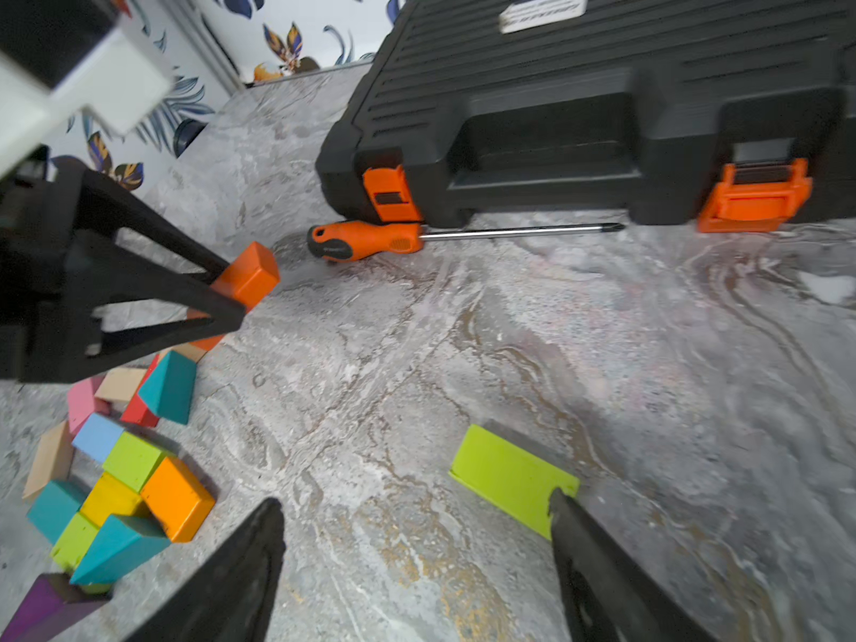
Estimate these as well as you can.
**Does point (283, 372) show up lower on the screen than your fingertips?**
no

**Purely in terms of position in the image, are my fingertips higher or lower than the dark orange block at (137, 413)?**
lower

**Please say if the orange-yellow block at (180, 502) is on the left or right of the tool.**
left

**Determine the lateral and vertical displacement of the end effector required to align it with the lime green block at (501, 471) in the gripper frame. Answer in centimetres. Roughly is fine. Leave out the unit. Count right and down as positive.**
[4, 6]

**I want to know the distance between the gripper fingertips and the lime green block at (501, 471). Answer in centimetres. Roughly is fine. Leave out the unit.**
10

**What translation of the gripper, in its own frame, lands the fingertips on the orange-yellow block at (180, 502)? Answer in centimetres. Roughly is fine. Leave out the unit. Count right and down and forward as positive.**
[-17, 13, 11]

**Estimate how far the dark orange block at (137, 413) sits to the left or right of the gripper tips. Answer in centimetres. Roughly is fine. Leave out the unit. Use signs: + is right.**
-25

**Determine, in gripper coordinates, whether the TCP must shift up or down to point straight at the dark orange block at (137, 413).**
down

